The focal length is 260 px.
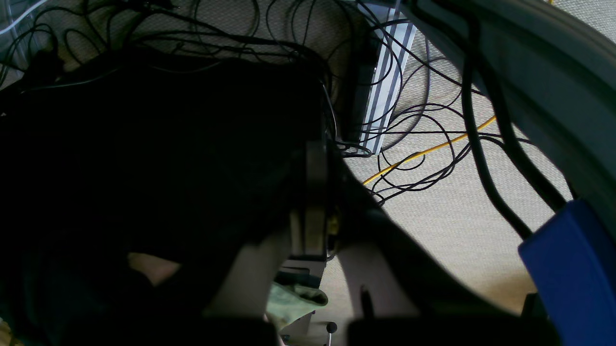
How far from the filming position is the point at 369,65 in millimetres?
528

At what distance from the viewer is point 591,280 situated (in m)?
0.12

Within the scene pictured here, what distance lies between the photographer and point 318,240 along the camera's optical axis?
10.0cm

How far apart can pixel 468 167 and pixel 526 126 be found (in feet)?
2.30

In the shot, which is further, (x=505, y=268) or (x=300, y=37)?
(x=505, y=268)

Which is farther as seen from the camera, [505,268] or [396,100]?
[505,268]

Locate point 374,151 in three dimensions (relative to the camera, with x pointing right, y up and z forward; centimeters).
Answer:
(15.3, 6.1, 65.7)

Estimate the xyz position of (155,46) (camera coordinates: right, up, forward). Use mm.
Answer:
(-339, 279, 557)

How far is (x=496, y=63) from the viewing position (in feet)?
0.64

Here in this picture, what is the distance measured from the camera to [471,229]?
95.0 cm

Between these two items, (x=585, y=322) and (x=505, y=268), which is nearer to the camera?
(x=585, y=322)

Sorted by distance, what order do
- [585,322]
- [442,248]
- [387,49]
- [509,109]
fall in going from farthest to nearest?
1. [442,248]
2. [387,49]
3. [509,109]
4. [585,322]

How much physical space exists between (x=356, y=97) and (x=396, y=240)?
21.30 inches

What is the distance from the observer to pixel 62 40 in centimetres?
57.3

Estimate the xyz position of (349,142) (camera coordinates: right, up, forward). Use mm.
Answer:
(89, 80, 639)

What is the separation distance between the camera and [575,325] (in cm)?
12.3

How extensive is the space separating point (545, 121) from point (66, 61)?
2.876 ft

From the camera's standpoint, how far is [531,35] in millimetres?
173

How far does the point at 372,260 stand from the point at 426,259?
14 mm

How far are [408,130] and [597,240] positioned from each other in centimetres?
60.7

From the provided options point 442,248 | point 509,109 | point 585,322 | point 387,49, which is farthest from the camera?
point 442,248

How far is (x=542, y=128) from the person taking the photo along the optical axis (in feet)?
0.54

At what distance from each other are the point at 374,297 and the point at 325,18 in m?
0.57
